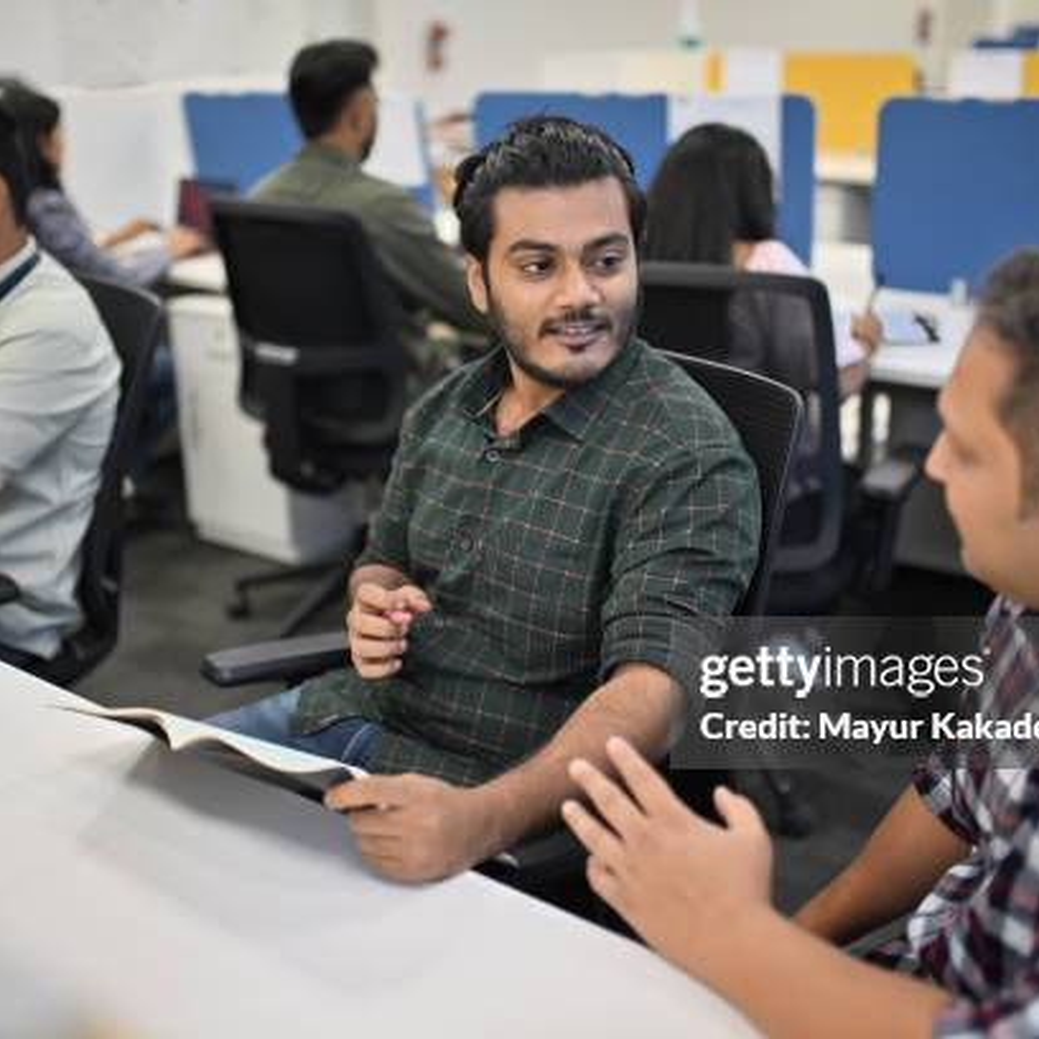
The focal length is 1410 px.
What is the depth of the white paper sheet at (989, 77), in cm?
490.2
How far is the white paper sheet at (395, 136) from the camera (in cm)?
405.9
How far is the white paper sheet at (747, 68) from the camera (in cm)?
510.2
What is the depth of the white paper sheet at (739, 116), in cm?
331.4
